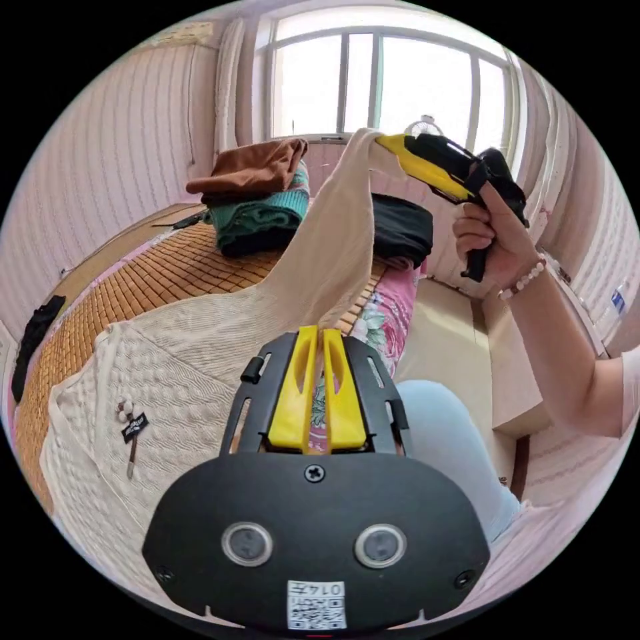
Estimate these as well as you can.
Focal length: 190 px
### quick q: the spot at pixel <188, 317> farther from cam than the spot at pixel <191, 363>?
yes

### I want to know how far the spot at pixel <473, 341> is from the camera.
1.21 m

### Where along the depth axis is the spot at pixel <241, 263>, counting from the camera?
0.50 m

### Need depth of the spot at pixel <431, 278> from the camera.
1.60 m

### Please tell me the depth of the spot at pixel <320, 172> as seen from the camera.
1.39 m

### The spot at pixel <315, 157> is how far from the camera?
1.30 m

